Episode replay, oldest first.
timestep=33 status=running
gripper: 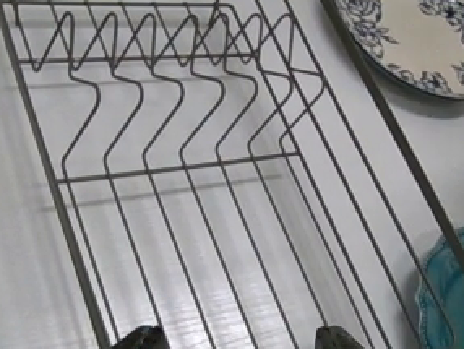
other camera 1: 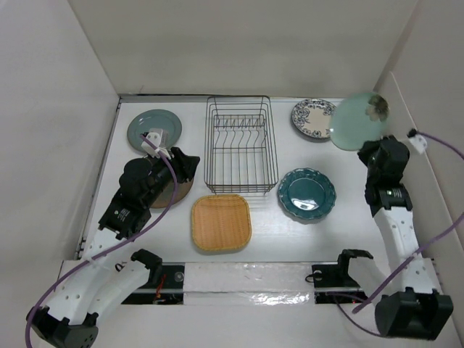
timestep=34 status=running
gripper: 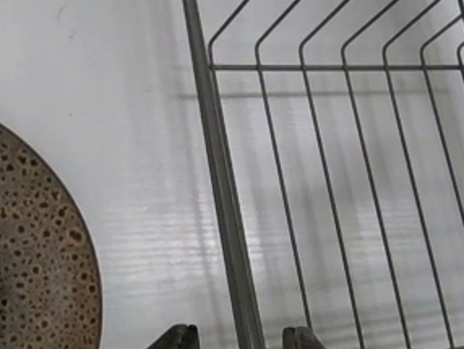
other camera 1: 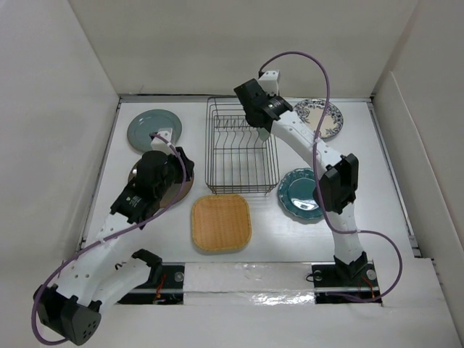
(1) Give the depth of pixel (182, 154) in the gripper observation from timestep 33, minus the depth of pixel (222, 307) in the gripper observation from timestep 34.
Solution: 16.0 cm.
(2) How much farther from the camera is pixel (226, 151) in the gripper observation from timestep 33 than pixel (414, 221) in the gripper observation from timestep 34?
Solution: 12.3 cm.
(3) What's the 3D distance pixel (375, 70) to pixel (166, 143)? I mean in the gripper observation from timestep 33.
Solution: Approx. 26.5 cm.
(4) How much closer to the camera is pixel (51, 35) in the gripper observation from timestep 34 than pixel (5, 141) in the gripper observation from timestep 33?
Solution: 7.3 cm.
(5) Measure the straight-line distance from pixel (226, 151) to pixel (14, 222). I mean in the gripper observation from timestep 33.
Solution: Approx. 18.4 cm.
